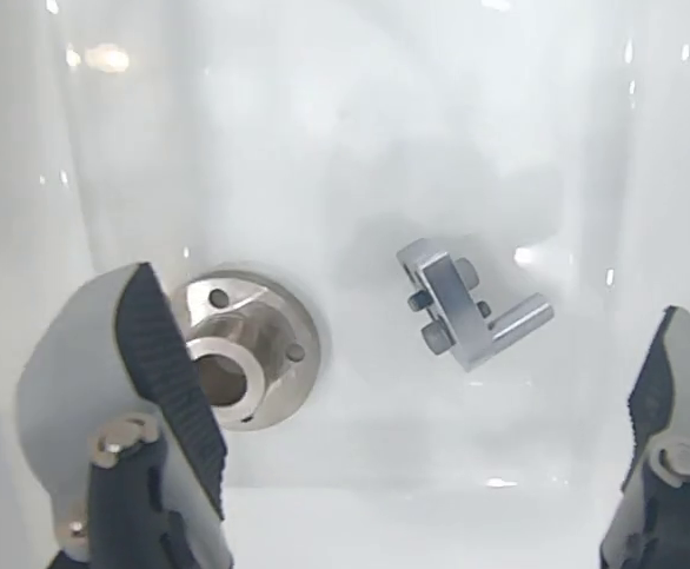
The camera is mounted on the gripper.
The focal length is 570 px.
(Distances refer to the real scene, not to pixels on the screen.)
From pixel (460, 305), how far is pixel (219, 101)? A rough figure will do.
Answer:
94 millimeters.
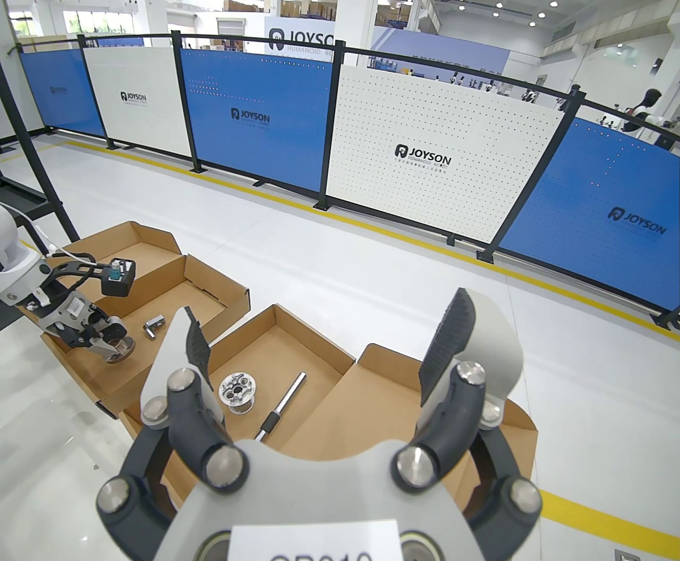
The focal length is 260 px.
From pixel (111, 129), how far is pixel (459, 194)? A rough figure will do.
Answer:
3024 millimeters.
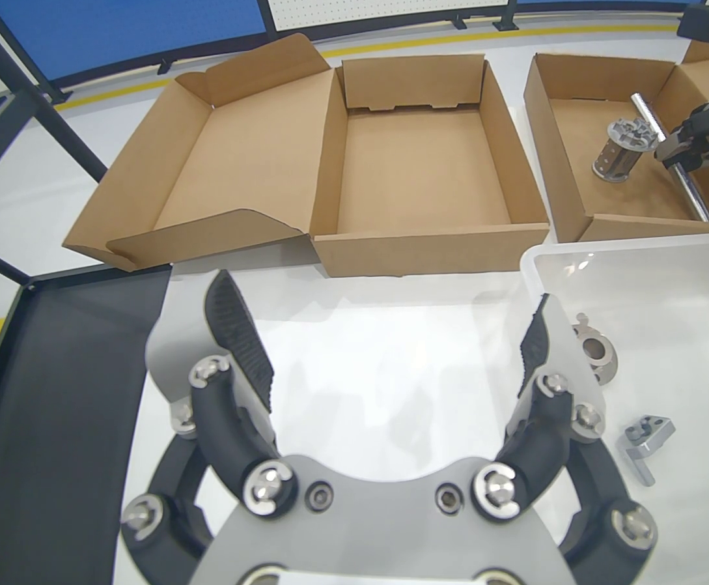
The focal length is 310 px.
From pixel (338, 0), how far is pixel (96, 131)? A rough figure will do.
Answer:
1177 millimeters.
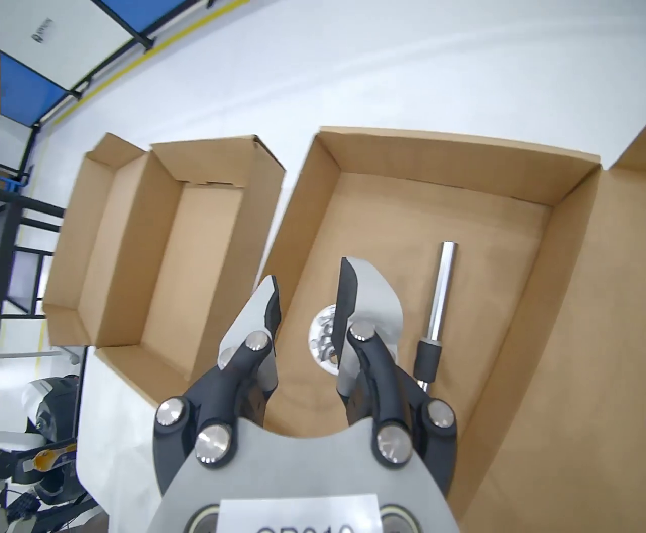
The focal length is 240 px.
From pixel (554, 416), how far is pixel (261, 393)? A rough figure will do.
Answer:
161 millimeters.
